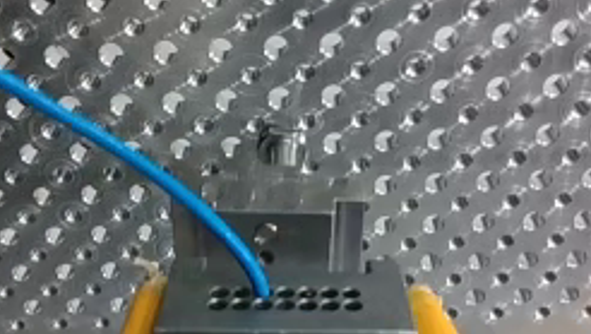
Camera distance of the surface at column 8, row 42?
Approx. 26.4 centimetres
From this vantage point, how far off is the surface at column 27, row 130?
Approx. 28.2 centimetres
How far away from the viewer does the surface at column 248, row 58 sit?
Approx. 27.0 centimetres
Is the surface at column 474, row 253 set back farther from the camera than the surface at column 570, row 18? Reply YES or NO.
YES
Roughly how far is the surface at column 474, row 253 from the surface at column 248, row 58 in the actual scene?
Approx. 13.2 centimetres
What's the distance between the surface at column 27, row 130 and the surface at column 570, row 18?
Approx. 20.8 centimetres
